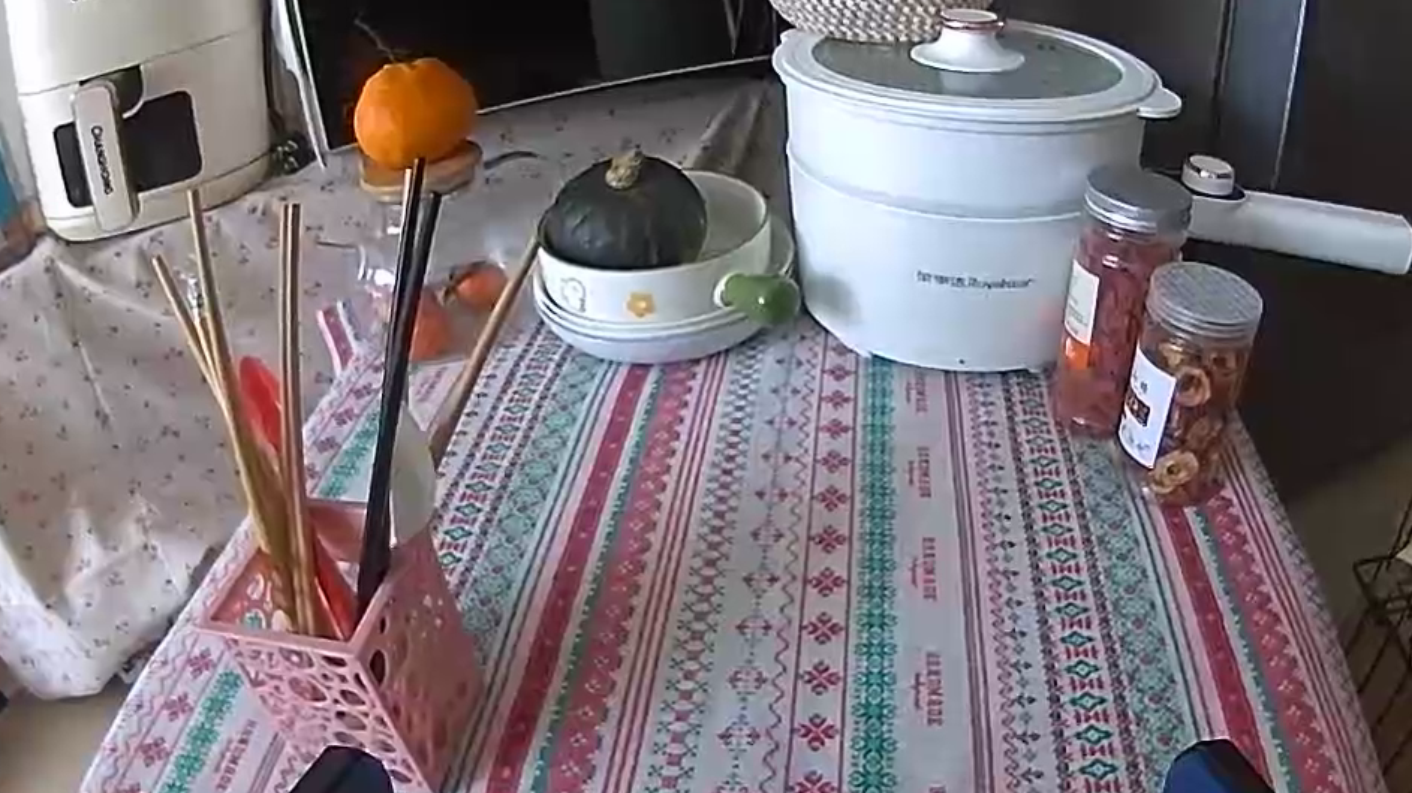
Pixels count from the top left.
<question>Which way does the holder @ (399, 689) need to move relative to the camera to reach the dark squash @ (631, 208), farther or closer?</question>
<answer>Farther</answer>
<question>is the dark squash @ (631, 208) more than 62mm across
Reply YES or NO.</question>
<answer>YES</answer>
<question>one word, left or right: which side of the white steamer pot @ (939, 168) is the holder @ (399, 689) on in the picture?</question>
<answer>Left</answer>
<question>Could you check if the dark squash @ (631, 208) is to the left or right of the white steamer pot @ (939, 168) in this image?</question>
<answer>Left</answer>
<question>can you tell me if the holder @ (399, 689) is down or up from the white steamer pot @ (939, 168) in the picture?</question>
<answer>Down</answer>
